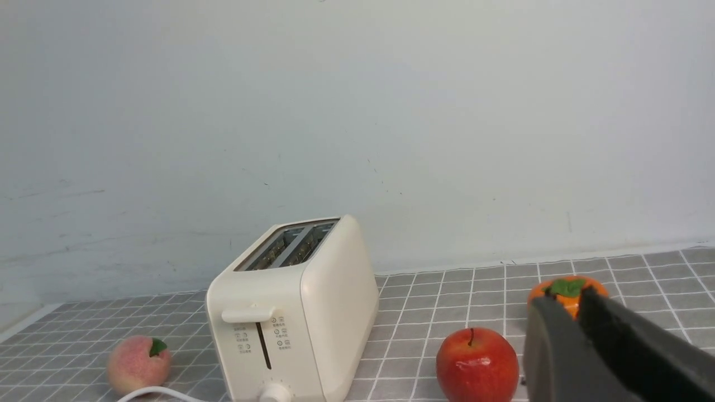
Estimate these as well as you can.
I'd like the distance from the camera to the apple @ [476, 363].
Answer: 48.5cm
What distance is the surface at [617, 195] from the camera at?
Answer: 75.5cm
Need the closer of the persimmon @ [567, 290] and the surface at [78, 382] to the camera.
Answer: the persimmon @ [567, 290]
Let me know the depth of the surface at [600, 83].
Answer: 70.6cm
